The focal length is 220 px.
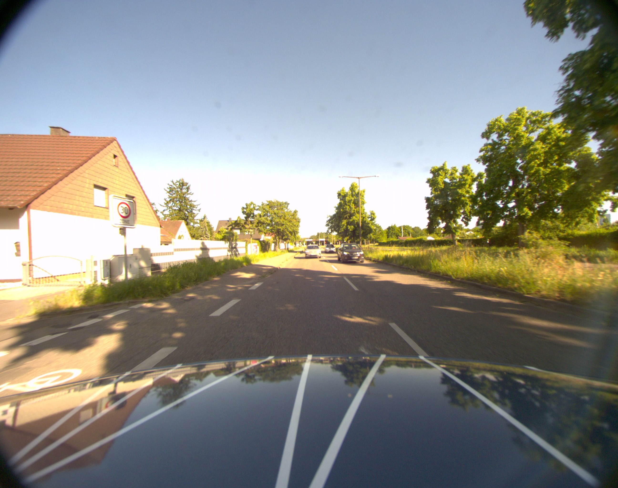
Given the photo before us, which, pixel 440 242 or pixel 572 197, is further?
pixel 440 242

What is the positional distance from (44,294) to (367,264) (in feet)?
55.2

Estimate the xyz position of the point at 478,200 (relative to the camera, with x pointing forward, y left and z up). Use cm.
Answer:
(2748, -2126, 588)

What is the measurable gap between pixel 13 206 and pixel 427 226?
43.3m

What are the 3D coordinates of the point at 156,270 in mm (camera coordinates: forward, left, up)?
(12129, 8577, -1336)

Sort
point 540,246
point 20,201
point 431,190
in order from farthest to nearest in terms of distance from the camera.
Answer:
point 431,190 > point 20,201 > point 540,246

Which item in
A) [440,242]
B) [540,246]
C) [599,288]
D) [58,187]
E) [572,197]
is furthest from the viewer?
[440,242]

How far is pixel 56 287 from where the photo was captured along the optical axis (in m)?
8.55

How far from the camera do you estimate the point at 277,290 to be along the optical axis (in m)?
8.26

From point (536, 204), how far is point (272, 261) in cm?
2985

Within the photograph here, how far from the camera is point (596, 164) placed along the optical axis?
609 inches

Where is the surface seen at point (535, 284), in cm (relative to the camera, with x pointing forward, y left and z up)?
(588, -609, -104)

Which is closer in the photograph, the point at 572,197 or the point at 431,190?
the point at 572,197

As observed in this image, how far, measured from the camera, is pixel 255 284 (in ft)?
31.4

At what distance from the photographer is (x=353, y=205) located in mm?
35221

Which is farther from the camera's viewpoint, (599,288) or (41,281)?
(41,281)

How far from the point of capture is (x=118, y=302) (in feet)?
20.7

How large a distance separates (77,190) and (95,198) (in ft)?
4.08

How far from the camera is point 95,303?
237 inches

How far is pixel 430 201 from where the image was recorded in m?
36.2

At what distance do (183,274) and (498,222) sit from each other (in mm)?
30510

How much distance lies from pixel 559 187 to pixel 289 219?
3081 centimetres

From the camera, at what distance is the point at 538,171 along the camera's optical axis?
21721 mm
